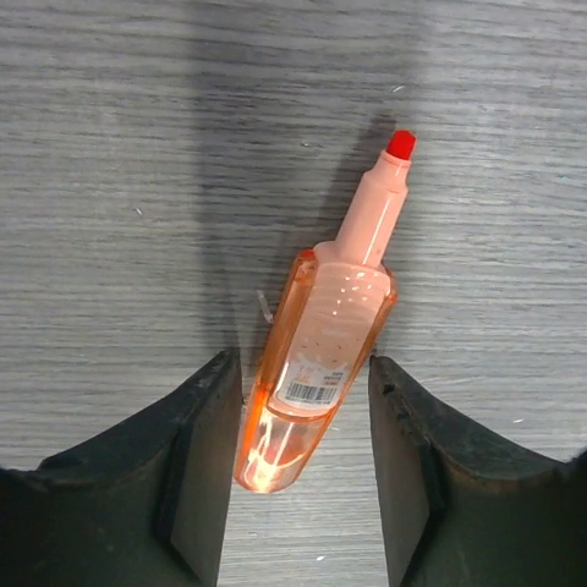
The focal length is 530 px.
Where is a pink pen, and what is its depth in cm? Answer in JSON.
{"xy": [339, 292], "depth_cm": 12.4}
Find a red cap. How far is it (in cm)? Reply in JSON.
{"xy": [404, 140], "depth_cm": 11.2}
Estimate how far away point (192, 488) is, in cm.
8.3
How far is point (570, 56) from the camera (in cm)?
11.3
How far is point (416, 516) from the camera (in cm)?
7.2
